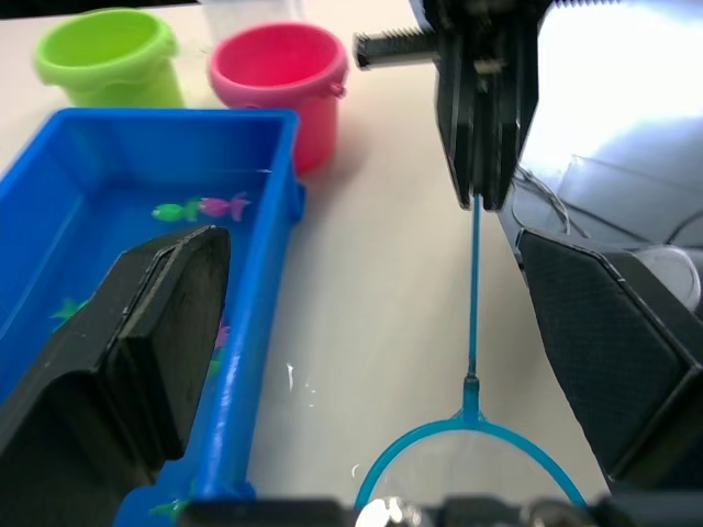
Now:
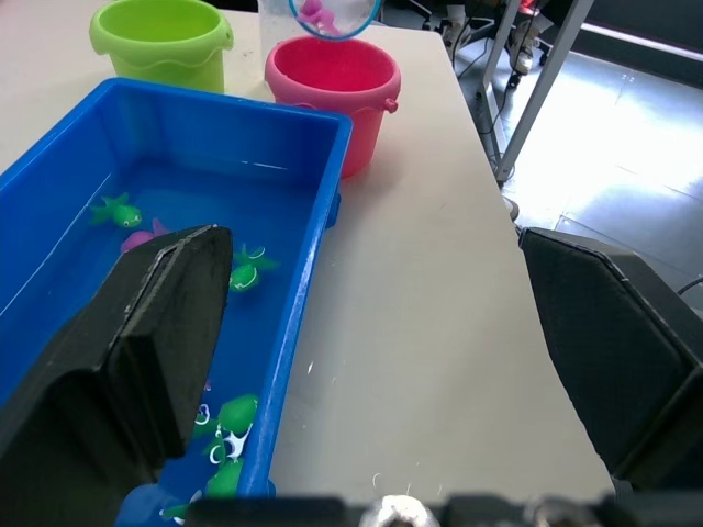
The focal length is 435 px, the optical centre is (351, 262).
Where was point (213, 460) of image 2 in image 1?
hidden
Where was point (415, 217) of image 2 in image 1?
[383, 199]
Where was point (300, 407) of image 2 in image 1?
[276, 409]
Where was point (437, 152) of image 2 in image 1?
[403, 124]
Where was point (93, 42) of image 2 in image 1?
[38, 76]
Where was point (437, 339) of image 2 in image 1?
[409, 322]
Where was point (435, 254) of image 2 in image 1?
[404, 234]
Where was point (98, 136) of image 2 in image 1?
[54, 171]
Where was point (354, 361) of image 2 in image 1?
[326, 356]
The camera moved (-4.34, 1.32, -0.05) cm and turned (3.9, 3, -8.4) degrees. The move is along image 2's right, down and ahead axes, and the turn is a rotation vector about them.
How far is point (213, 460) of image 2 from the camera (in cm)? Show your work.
In image 1: hidden, so can't triangulate
Estimated depth ≈ 22.0 cm
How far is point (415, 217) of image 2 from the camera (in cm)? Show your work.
In image 1: (383, 199)
Lens distortion: small
With the camera's turn undone = (383, 199) rotated by (-3.9, -3, 8.4) degrees = (367, 233)
Parallax in x = 367 − 415 = -48 px
Pixels from centre = 367 − 351 = 16 px
Depth = (focal length × move right − pixels from centre × move ahead) / parallax = (435 × (-4.34) − 16 × (-0.05)) / (-48) = (-1887.9 − (-0.8)) / (-48) = -1887.1 / (-48) = 39.3 cm
